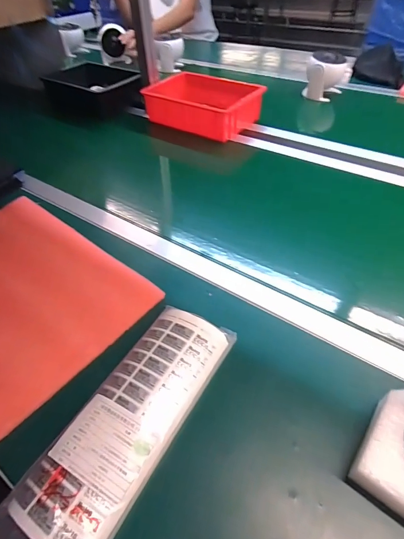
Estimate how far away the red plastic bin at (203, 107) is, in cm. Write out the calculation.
Edges: (140, 92), (260, 114)
Actual size ≈ 34.5 cm
Size in the image = √((260 - 140)² + (114 - 92)²) = 122 px
Focal length ≈ 330 px
Distance = focal length · actual size / size in the image = 330 · 34.5 / 122 = 93.3 cm
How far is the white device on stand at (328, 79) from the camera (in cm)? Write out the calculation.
Edges: (326, 50), (326, 102)
Actual size ≈ 16.3 cm
Size in the image = 102 - 50 = 52 px
Distance = focal length · actual size / size in the image = 330 · 16.3 / 52 = 103.4 cm
